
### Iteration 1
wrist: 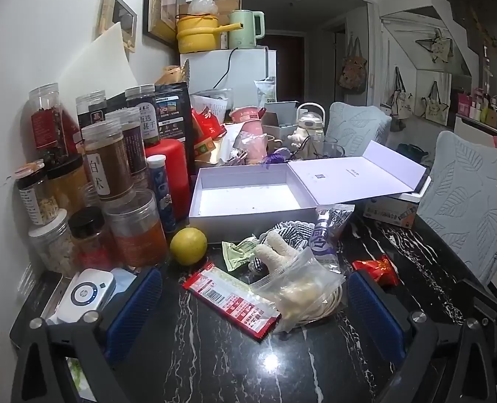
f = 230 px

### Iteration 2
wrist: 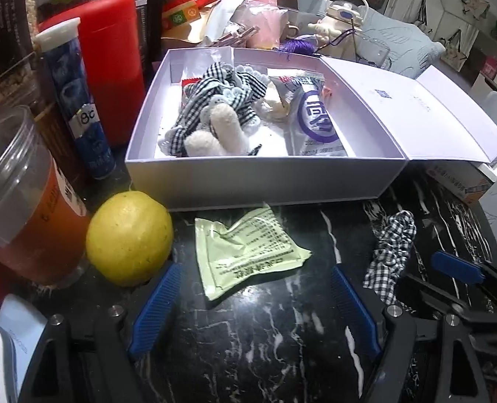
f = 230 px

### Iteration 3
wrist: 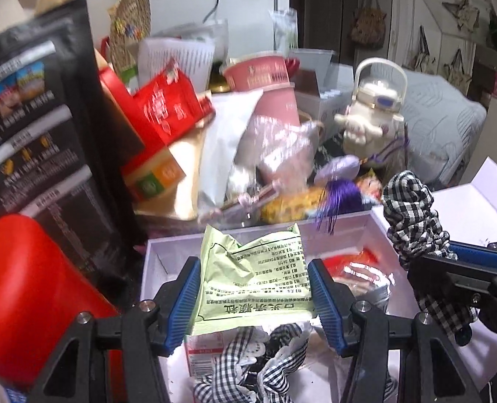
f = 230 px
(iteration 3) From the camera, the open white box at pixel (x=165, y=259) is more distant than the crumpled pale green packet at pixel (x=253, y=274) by 8.2 cm.
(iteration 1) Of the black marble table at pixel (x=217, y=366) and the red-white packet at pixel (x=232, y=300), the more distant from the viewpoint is the red-white packet.
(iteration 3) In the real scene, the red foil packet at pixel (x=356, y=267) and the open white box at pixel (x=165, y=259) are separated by 18.1 cm, point to point.
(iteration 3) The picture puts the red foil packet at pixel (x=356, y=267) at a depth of 19.0 cm.
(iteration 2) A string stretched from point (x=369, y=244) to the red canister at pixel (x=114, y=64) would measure 27.2 cm.
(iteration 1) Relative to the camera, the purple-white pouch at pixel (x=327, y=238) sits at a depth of 29.6 cm.
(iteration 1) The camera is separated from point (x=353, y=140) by 83.7 cm.
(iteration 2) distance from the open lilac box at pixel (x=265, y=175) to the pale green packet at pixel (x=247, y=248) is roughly 5.1 cm
